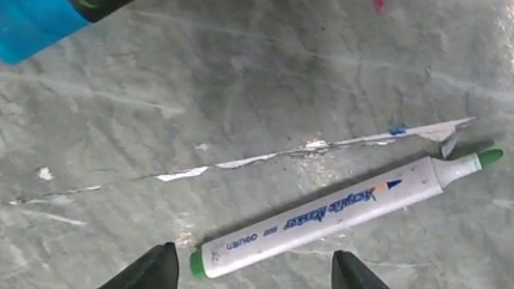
L/R offset from the fingertips to the green-ended white pen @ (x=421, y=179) = Right: 5.1 centimeters.
camera range to the green-ended white pen = 17.2 centimeters.
